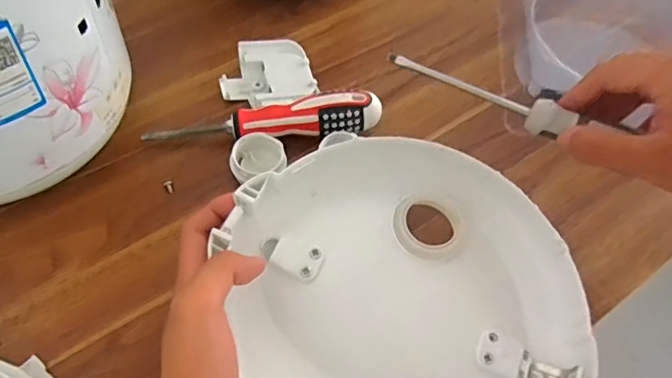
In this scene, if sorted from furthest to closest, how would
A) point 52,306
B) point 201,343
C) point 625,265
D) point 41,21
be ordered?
point 625,265 → point 52,306 → point 41,21 → point 201,343

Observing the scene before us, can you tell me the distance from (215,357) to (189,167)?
0.187m

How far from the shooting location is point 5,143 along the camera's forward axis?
295 millimetres

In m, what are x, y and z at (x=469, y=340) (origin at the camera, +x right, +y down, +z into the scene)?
(0.079, 0.090, 0.313)

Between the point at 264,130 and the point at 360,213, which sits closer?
the point at 360,213

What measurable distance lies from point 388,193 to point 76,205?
22.4 centimetres

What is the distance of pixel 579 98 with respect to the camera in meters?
0.331

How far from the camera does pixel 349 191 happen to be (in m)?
0.341

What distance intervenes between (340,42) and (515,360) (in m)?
0.319

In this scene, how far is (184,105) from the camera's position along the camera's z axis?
42.6 centimetres

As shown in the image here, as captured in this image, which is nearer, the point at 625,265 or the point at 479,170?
the point at 479,170

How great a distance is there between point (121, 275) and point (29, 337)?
2.60 inches

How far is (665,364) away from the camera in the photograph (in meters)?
0.490

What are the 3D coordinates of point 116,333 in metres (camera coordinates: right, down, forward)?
(-0.141, 0.092, 0.319)

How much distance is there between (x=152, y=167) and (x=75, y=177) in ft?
0.188

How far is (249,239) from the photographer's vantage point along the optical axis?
316 mm

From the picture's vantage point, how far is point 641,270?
15.03 inches

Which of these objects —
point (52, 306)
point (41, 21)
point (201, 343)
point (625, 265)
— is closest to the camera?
point (201, 343)

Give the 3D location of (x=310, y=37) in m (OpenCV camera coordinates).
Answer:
(-0.025, -0.144, 0.490)

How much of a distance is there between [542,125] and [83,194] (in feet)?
1.053

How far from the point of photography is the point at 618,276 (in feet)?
1.242

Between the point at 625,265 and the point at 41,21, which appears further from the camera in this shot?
the point at 625,265

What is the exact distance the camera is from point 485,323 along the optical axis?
1.040 ft
